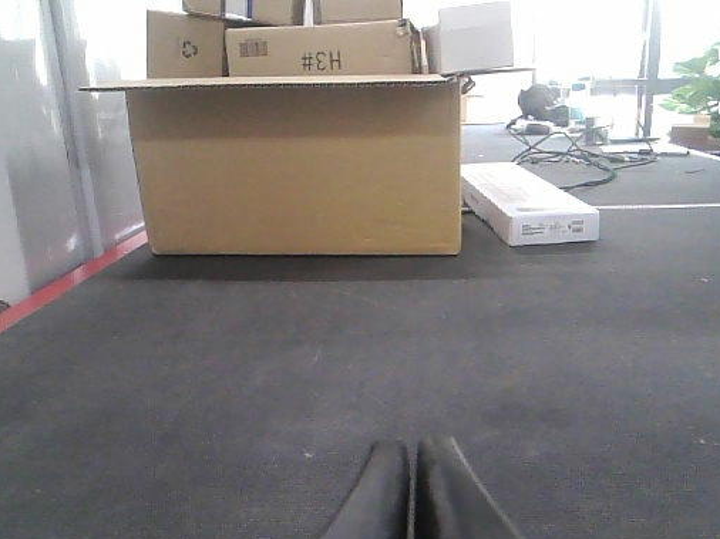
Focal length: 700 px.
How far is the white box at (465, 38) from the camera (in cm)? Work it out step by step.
True size: about 10.4 cm
Edge pixels: (427, 43), (510, 34)
Size in the image = sqrt((510 - 427)^2 + (43 - 34)^2) = 83 px
Distance from the camera = focal length * true size / size in the image = 700 * 10.4 / 83 = 87.7 cm
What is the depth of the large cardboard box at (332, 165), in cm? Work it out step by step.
True size: about 45.3 cm
Edge pixels: (136, 168), (458, 164)
Size in the image = sqrt((458 - 136)^2 + (168 - 164)^2) = 322 px
Distance from the camera = focal length * true size / size in the image = 700 * 45.3 / 322 = 98.5 cm
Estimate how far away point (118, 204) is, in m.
1.196
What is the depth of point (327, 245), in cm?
101.6
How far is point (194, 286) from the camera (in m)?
0.896
